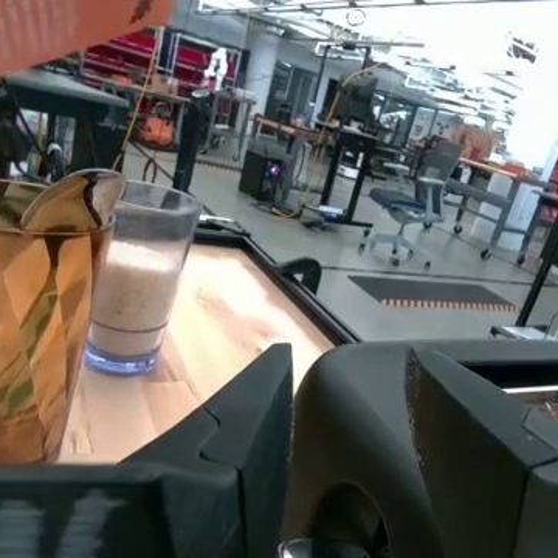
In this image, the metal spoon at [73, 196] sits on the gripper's left.
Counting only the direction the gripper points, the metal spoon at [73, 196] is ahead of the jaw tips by 157 millimeters.
